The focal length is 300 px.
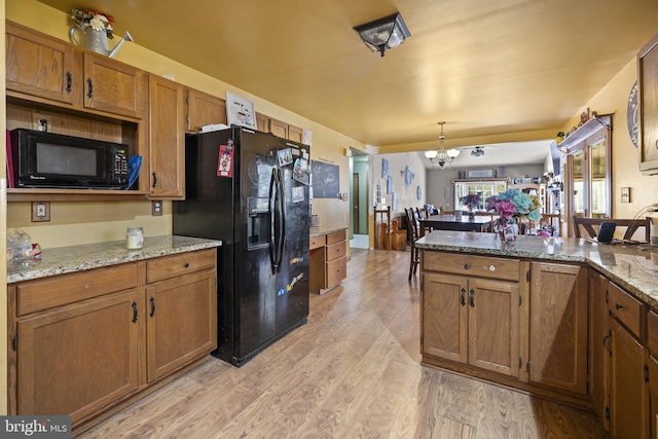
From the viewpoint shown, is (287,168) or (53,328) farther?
(287,168)

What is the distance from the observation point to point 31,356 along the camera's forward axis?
1352 millimetres

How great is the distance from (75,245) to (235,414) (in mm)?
1519

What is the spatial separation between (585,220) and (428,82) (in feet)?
6.22

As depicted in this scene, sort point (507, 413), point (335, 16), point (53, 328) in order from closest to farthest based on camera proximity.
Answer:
point (53, 328) < point (507, 413) < point (335, 16)

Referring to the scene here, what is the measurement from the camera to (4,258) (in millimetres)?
1160

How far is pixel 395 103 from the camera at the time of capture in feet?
12.4

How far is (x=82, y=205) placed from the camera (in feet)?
6.67

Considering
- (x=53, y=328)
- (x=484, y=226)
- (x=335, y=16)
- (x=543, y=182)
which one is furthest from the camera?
(x=543, y=182)

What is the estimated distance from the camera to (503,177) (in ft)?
39.1

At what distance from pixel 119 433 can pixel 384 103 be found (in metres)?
3.85

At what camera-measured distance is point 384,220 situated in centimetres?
742

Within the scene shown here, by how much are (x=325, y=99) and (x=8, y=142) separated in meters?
2.87

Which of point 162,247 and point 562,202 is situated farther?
point 562,202

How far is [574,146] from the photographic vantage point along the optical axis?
4.14 metres

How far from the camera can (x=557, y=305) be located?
174 cm

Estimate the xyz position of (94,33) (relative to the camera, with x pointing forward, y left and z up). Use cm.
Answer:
(191, 149, 118)

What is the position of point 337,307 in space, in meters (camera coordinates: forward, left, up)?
(3.37, -0.10, -0.99)

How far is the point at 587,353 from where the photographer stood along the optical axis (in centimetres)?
168

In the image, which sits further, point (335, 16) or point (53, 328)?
point (335, 16)

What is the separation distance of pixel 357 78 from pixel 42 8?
2.37 metres

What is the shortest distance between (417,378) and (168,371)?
5.41ft

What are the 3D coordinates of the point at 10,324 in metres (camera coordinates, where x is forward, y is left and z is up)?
(1.29, 1.36, -0.45)
